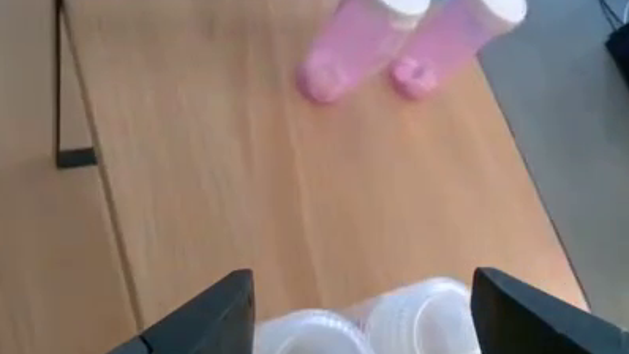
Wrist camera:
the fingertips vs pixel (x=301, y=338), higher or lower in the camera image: higher
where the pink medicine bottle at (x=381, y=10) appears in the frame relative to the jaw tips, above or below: above
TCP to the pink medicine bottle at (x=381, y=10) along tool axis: 7.8 cm
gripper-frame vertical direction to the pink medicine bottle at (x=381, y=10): up
